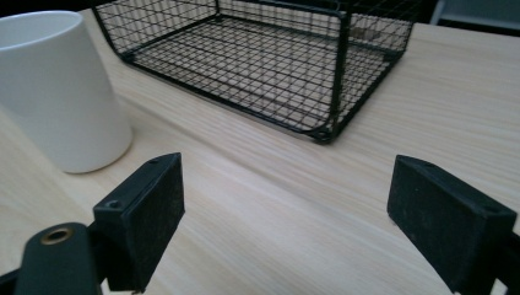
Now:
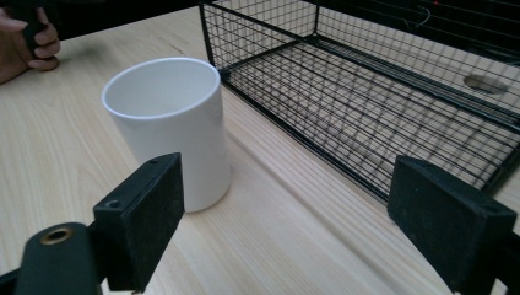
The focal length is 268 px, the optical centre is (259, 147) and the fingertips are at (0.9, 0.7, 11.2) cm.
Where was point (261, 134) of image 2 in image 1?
[166, 98]
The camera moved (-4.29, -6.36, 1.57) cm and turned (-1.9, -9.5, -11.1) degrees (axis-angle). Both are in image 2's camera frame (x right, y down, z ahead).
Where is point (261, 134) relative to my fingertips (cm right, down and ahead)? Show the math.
Match in image 1: (166, 98)
Lens distortion: small
Without the rotation = (166, 98) rotated by (1.9, 9.5, 11.1) degrees = (224, 79)
Disparity in y = 79 - 134 = -55 px
Pixels from centre = 79 - 147 = -68 px
Depth = (focal length × move down - pixels from centre × move ahead) / disparity = (268 × (-6.36) - (-68) × 1.57) / (-55) = (-1704.48 - (-106.76)) / (-55) = -1597.72 / (-55) = 29.0 cm
Right of the camera = (x - centre x) × depth / focal length = (261 - 259) × 29.0 / 268 = 0.2 cm
Down from the camera = (y - centre y) × depth / focal length = (134 - 147) × 29.0 / 268 = -1.4 cm
Offset = (right, down, depth) - fingertips = (0.2, -1.4, 29.0) - (0.9, 0.7, 11.2) = (-0.7, -2.1, 17.8) cm
Between the fingers? no
